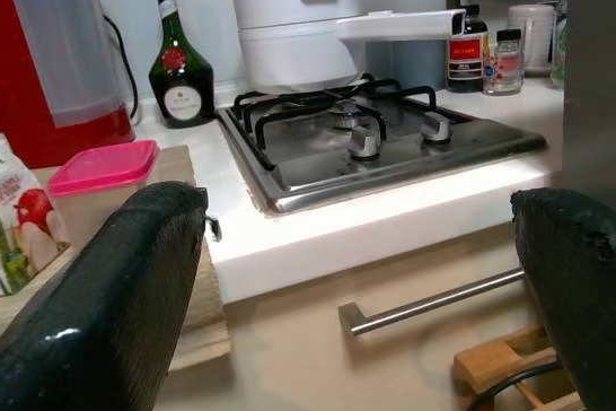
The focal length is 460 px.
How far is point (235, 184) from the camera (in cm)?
45.4
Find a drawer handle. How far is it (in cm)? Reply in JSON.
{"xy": [353, 320], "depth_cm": 37.3}
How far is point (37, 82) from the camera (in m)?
0.558
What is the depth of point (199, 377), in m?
0.348
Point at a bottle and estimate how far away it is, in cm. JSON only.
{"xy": [468, 49], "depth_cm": 71.8}
